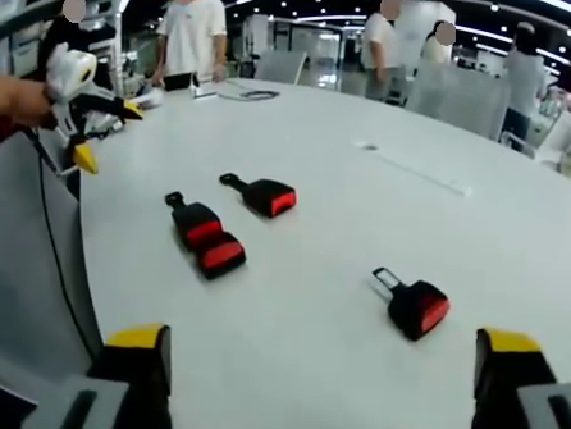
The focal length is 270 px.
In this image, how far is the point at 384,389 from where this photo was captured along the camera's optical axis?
17.8 centimetres

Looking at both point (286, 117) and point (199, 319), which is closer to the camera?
point (199, 319)

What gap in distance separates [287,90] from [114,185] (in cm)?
106.2

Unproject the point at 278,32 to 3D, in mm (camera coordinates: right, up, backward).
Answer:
(-264, 4254, -5338)

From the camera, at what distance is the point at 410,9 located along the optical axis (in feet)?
11.709

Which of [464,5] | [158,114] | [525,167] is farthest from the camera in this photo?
[464,5]

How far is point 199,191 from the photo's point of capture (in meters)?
0.436

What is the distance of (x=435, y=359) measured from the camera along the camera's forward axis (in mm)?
195

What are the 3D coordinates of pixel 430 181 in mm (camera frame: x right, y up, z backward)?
(287, 67, -482)

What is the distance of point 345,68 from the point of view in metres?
5.133

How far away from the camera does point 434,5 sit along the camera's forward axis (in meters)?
3.212

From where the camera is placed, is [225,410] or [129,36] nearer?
[225,410]

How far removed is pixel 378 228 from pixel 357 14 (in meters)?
6.353

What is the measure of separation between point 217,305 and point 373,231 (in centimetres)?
22.1

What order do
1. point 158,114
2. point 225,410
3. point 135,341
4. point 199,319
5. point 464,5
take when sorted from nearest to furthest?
point 135,341
point 225,410
point 199,319
point 158,114
point 464,5

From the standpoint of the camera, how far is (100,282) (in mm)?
266

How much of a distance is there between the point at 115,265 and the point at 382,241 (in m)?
0.345

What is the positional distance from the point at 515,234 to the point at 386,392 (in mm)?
364

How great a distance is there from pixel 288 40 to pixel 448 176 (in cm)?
626.6

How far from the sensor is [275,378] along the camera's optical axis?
0.194m

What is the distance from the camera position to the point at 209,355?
0.209 meters

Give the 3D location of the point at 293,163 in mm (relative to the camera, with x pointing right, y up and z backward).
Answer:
(16, 101, -527)

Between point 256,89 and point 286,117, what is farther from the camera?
point 256,89
